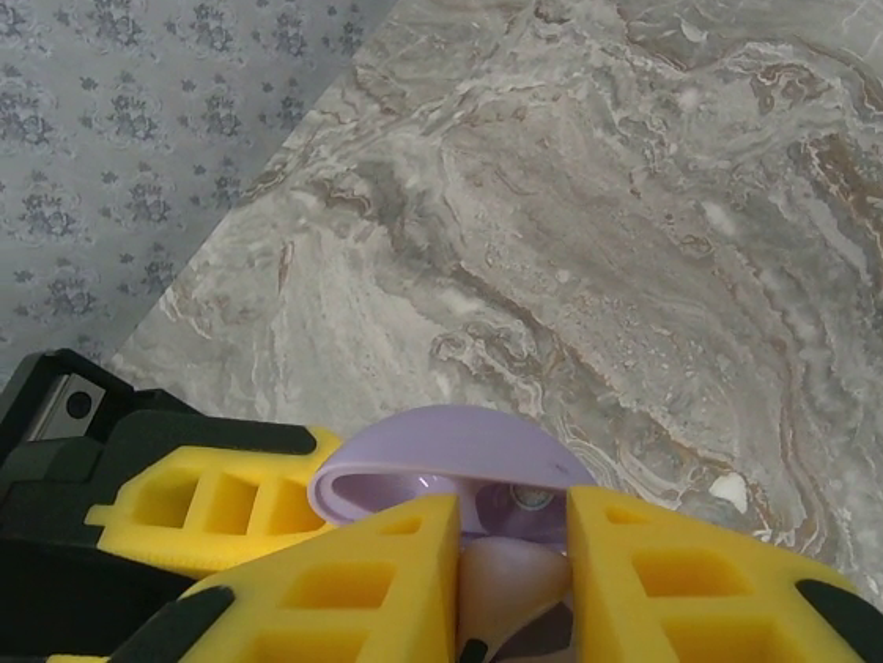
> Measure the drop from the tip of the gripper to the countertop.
about 287 mm
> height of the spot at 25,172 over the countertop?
about 132 mm
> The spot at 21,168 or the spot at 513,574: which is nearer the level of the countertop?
the spot at 21,168
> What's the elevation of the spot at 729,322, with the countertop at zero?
about 0 mm
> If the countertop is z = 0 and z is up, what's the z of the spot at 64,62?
about 165 mm
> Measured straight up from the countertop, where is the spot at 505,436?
about 288 mm
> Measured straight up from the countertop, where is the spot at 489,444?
about 291 mm
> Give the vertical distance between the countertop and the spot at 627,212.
about 0 mm
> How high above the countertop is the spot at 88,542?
about 300 mm
